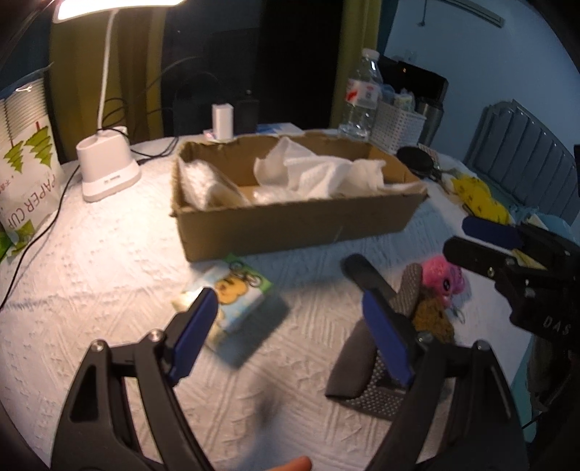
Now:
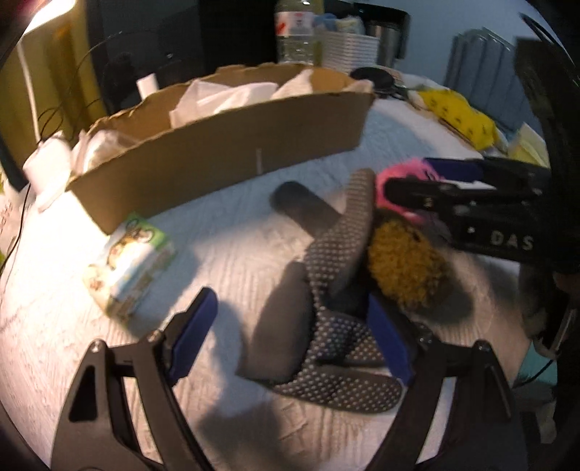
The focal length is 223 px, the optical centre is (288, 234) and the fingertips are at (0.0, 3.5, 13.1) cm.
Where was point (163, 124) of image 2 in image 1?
[248, 167]
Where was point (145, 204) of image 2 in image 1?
[238, 247]
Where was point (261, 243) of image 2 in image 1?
[337, 300]
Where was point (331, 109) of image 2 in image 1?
[397, 205]
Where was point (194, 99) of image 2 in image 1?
[281, 155]
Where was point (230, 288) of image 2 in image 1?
[314, 331]
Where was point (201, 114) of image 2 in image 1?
[287, 173]
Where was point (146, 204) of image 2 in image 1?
[238, 247]
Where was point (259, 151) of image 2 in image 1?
[340, 228]
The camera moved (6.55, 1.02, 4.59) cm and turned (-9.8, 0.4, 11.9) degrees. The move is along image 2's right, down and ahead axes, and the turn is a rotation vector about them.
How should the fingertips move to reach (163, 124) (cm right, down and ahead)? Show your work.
Same point in image 1: (248, 167)
Lens distortion: too large to triangulate
Estimated depth ≈ 19.6 cm
Right of the camera ≈ -13.7 cm
Down from the camera ≈ -12.1 cm
Offset = (right, down, depth) - fingertips = (-13.7, -12.1, 19.6) - (0.0, 3.5, 13.1) = (-13.7, -15.6, 6.5) cm
Would the fingertips close on that exact spot? no
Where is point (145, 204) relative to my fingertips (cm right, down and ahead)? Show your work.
Same point in image 1: (238, 247)
Lens distortion: too large to triangulate
Estimated depth ≈ 14.1 cm
Right of the camera ≈ -10.7 cm
Down from the camera ≈ -2.2 cm
Offset = (right, down, depth) - fingertips = (-10.7, -2.2, 14.1) - (0.0, 3.5, 13.1) = (-10.7, -5.7, 1.0) cm
Would the fingertips close on that exact spot? no
